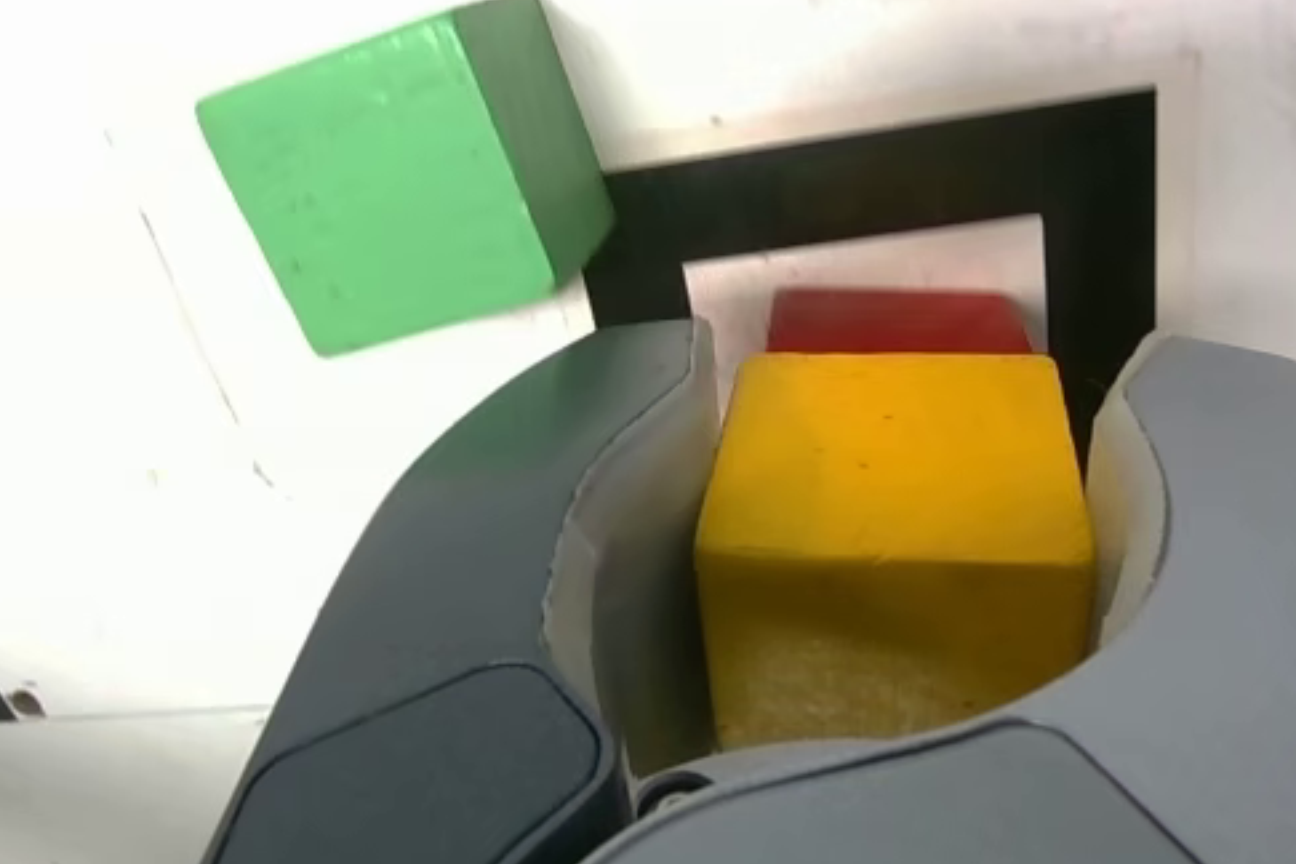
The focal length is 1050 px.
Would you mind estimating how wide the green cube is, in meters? 0.052
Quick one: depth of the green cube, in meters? 0.139
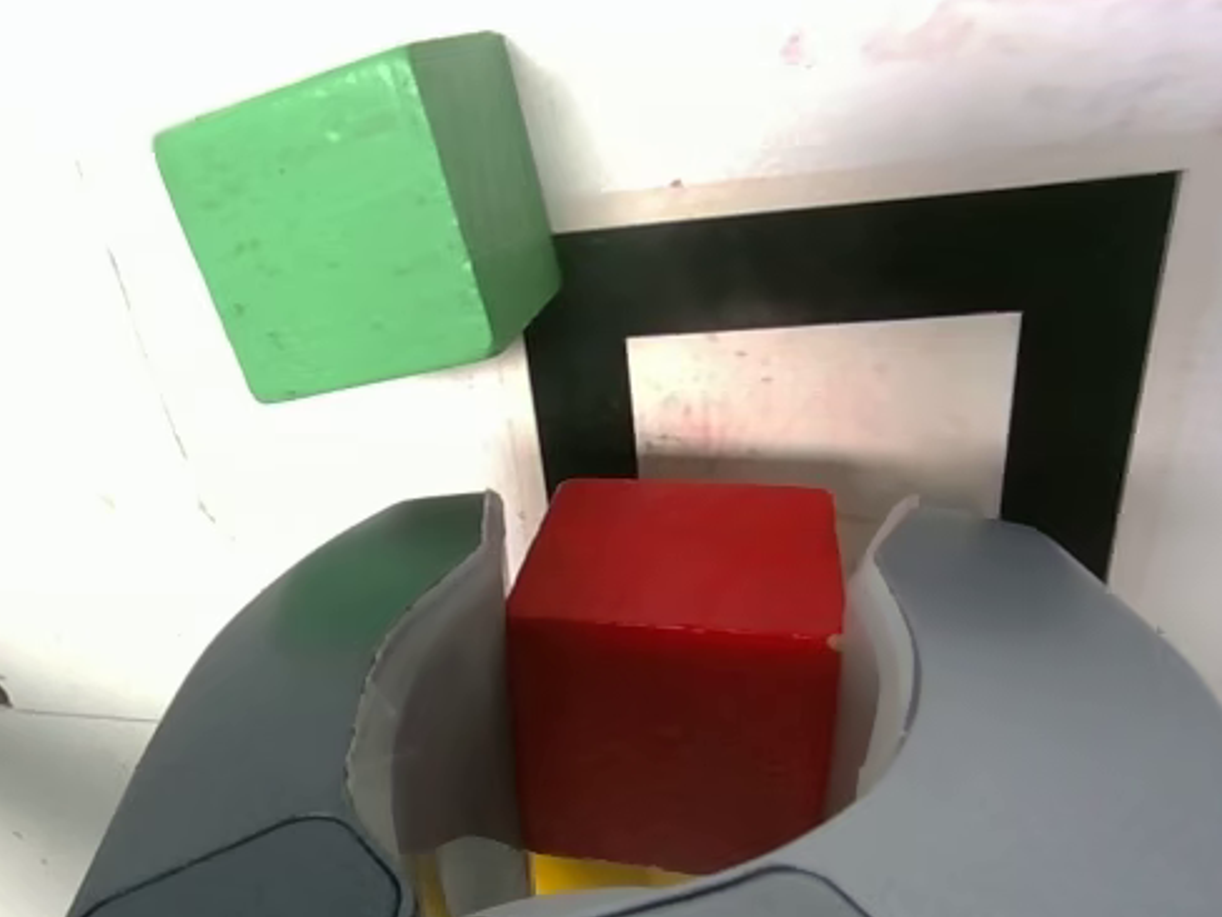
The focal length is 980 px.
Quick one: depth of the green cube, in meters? 0.126
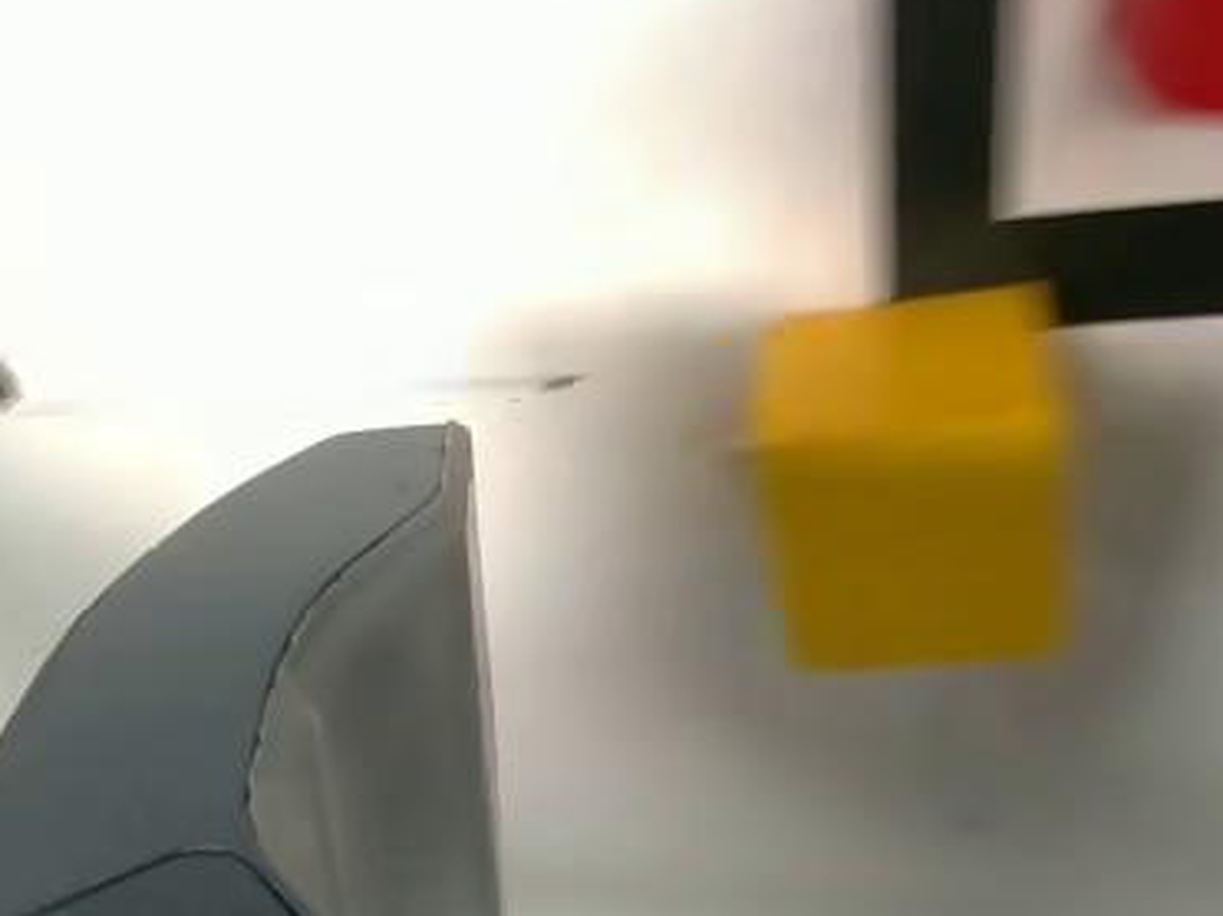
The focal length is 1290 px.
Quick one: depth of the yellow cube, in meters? 0.169
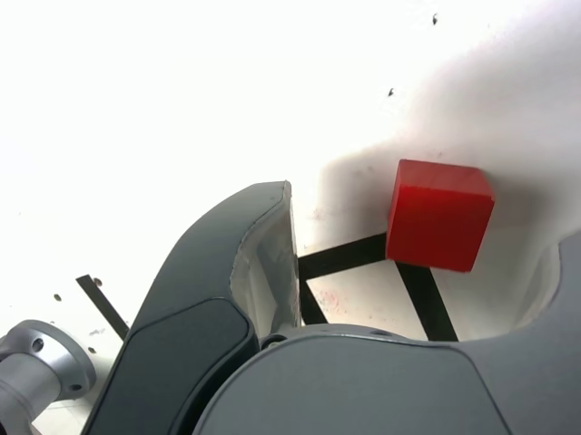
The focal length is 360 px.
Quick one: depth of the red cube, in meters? 0.155
